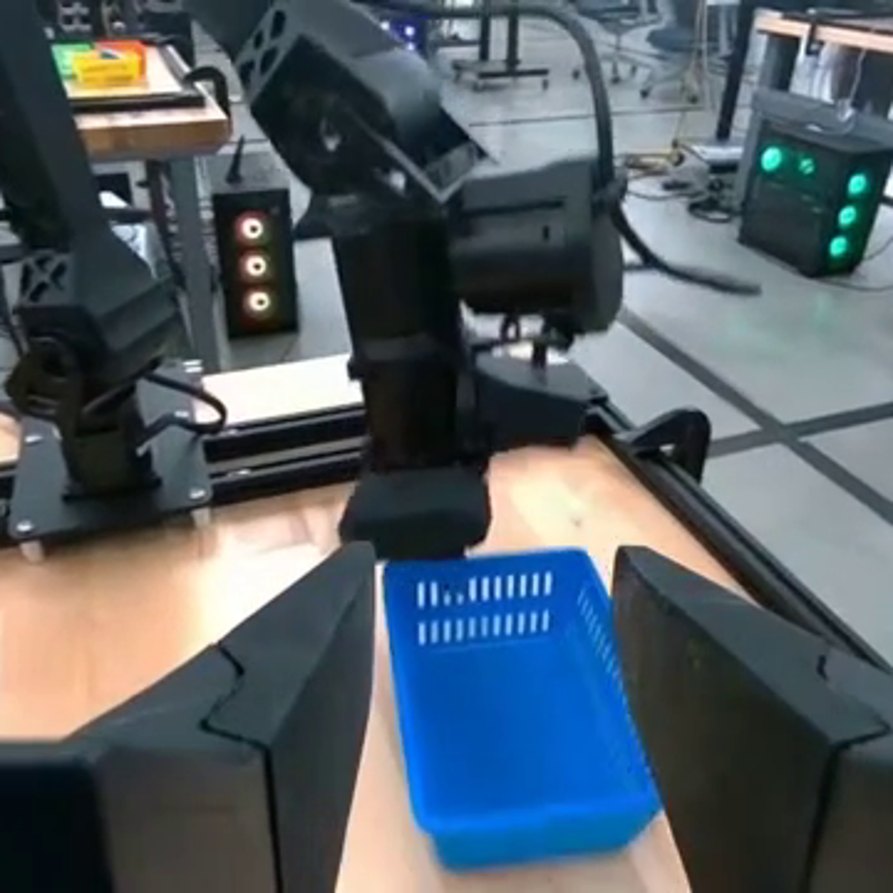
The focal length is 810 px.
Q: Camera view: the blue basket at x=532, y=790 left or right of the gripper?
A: right
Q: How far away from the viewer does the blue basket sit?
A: 14.8 in
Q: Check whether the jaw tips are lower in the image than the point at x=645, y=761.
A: no
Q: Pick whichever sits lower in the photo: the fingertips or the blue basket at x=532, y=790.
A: the blue basket at x=532, y=790
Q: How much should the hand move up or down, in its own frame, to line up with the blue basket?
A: down: 8.9 in
